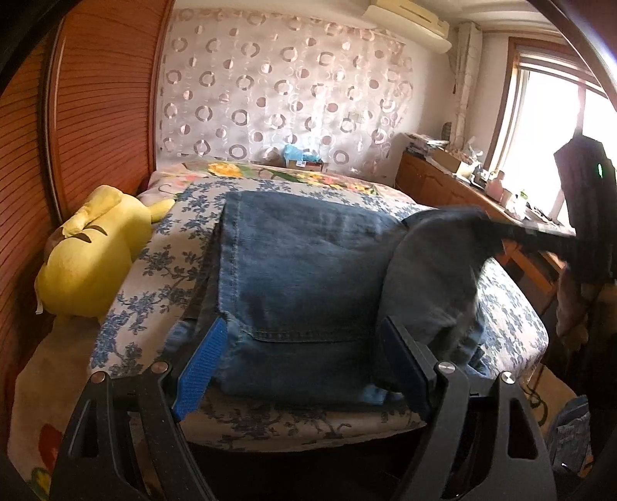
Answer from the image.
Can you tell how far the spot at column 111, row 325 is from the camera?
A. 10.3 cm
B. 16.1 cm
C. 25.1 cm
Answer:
B.
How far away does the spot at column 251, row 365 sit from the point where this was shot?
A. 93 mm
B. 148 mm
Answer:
B.
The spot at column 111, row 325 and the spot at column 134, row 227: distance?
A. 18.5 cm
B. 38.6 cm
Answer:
B.
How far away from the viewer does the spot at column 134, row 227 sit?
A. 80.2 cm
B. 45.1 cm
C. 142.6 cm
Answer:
B.
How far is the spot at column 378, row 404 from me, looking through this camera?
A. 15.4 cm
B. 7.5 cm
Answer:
A.
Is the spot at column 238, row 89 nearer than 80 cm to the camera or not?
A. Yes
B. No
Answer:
B.
